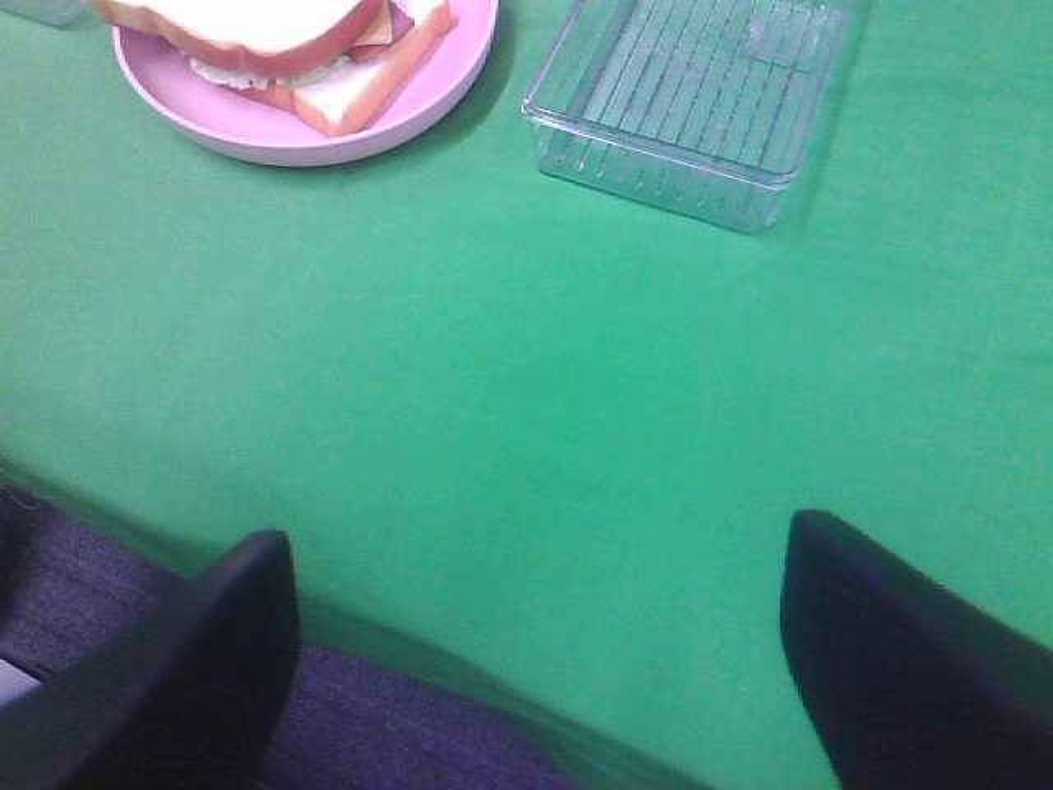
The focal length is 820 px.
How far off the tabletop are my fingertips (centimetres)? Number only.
21.7
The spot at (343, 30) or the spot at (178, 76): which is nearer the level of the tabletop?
spot at (178, 76)
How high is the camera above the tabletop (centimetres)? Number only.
33.9
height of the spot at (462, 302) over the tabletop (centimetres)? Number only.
0.0
